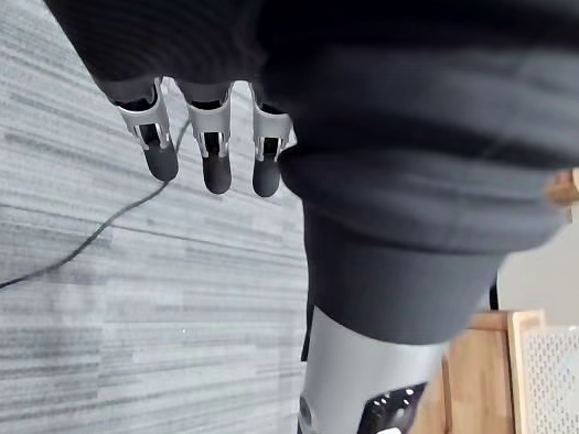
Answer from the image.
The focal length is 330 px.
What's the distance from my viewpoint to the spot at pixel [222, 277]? 76.8 cm
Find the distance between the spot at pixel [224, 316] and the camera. 75.9 cm
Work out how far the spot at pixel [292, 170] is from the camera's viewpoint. 6.8 cm
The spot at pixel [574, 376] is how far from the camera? 78.8 cm
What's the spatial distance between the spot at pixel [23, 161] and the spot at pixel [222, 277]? 42.7 cm
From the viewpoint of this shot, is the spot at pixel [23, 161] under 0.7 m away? Yes
